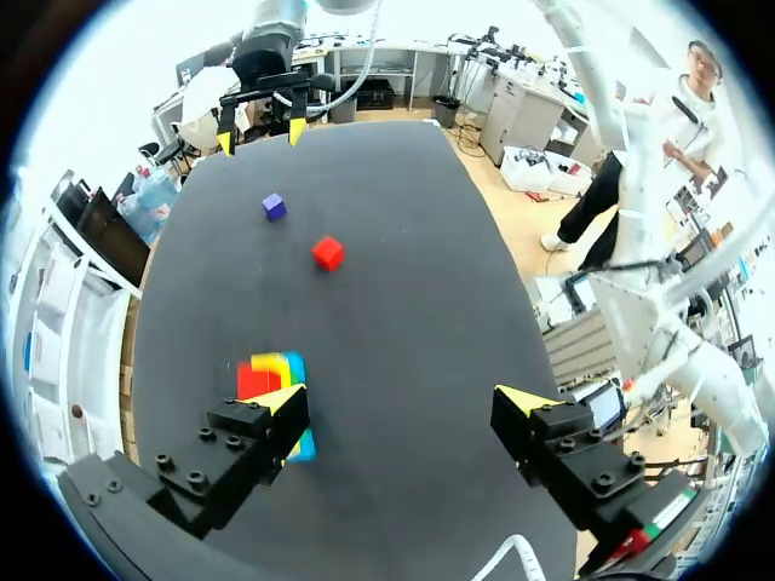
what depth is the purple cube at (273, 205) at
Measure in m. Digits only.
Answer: 0.365
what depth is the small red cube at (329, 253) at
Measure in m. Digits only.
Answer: 0.332
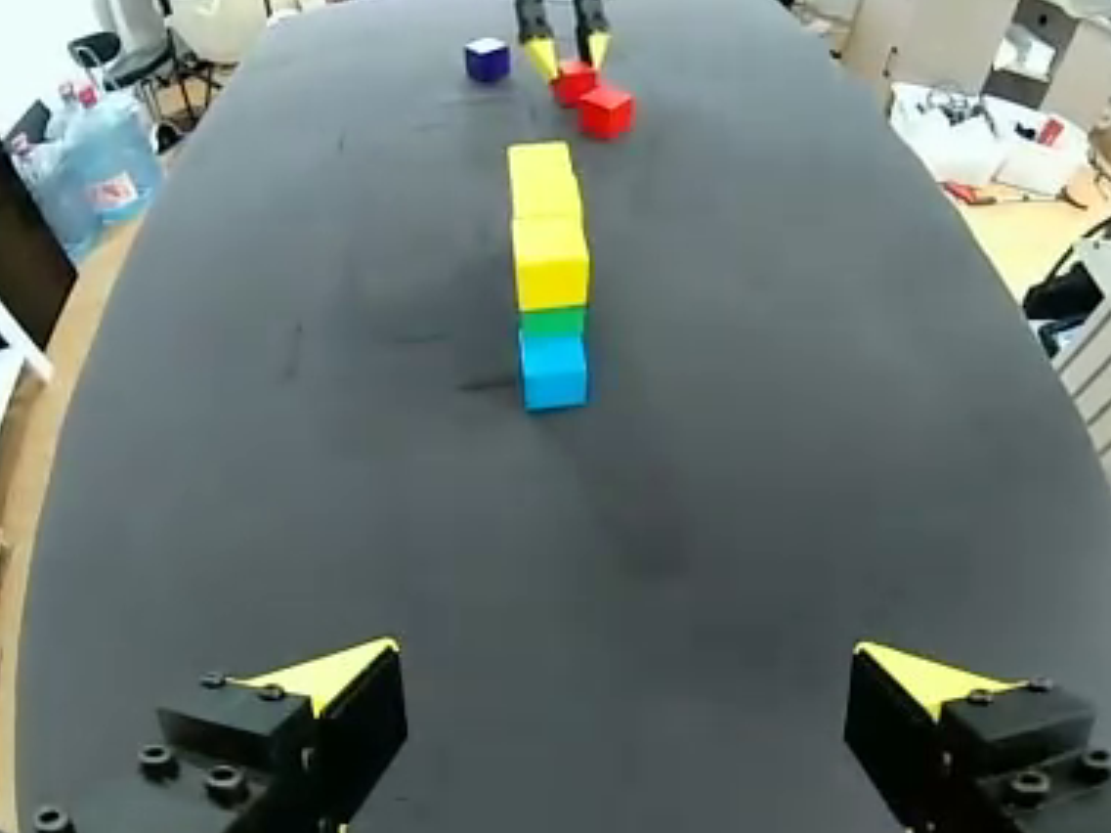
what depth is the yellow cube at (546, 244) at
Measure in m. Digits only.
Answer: 0.256
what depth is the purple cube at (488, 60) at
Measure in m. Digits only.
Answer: 0.479
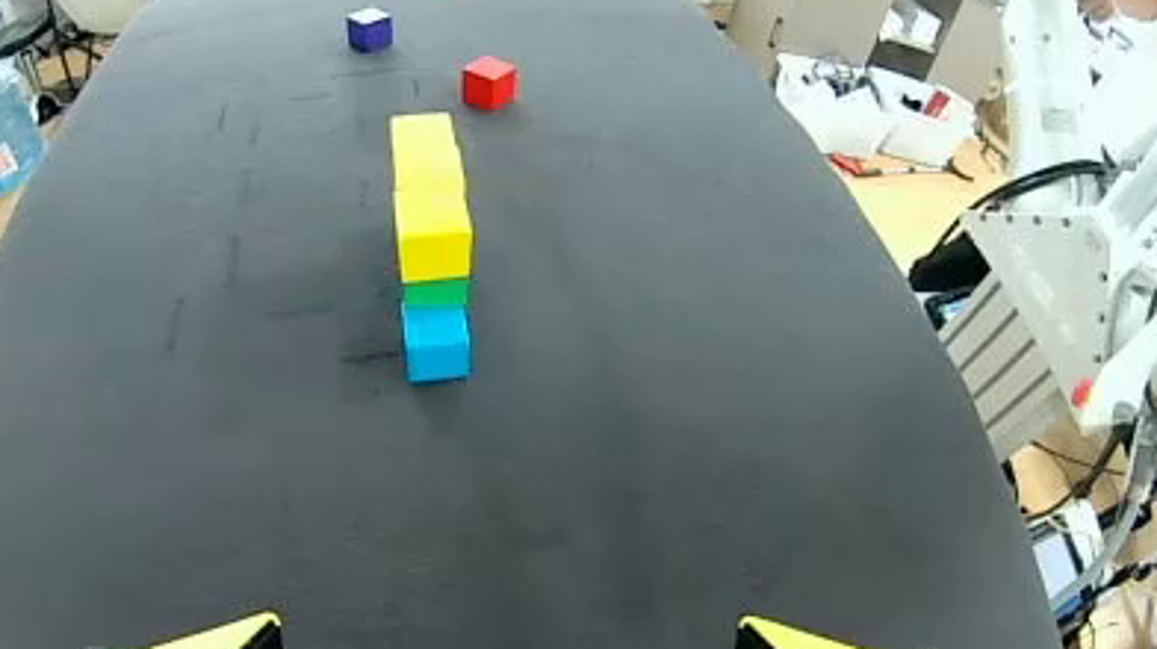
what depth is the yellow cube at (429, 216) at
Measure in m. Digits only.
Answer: 0.255
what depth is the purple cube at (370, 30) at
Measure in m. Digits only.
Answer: 0.478
